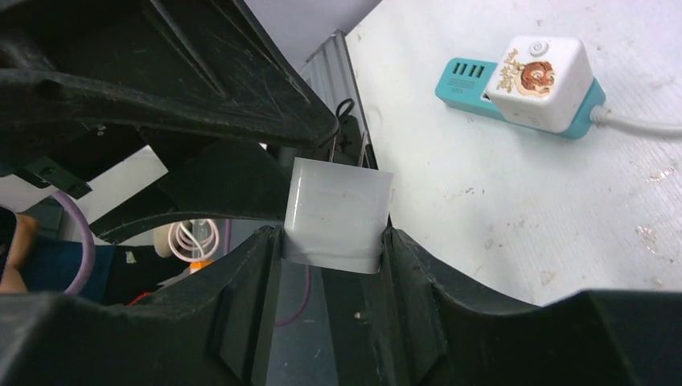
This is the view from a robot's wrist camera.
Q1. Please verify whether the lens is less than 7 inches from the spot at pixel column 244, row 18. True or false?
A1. true

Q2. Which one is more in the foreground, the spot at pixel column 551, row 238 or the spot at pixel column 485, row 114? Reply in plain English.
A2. The spot at pixel column 551, row 238, it seems.

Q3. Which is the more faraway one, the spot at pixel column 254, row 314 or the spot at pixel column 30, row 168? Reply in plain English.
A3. The spot at pixel column 30, row 168, it's more distant.

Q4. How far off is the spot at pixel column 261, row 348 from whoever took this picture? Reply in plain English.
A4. 4 inches from the camera.

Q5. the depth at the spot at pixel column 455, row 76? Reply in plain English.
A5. 15 inches from the camera.

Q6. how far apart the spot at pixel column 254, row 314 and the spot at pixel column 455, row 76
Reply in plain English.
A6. roughly 15 inches

